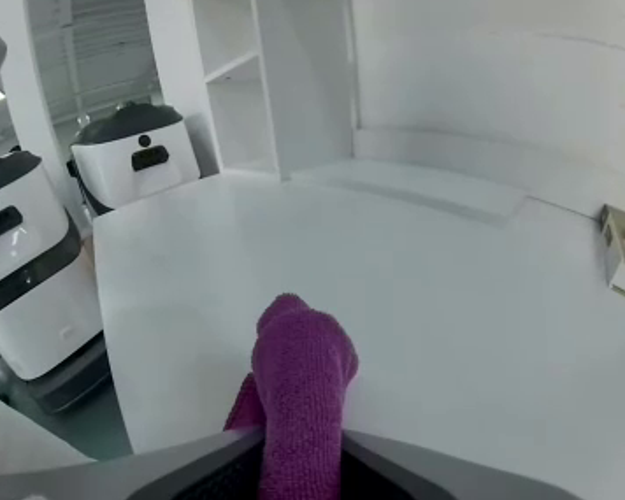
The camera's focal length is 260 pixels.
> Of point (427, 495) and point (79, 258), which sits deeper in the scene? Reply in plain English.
Out of point (427, 495) and point (79, 258), the one further from the camera is point (79, 258).
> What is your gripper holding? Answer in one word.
Cloth
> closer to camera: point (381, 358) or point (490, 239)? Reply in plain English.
Of point (490, 239) and point (381, 358), the one nearer the lens is point (381, 358).
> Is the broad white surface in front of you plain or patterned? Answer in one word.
Plain
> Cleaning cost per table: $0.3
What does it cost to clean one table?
$0.3 per table
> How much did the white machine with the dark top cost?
I can't tell what it cost from the photo.
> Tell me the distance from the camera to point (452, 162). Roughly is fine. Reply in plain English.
Point (452, 162) has a depth from the camera of 0.49 metres.
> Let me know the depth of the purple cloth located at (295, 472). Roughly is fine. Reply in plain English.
The scene depth at the purple cloth located at (295, 472) is 0.06 metres.
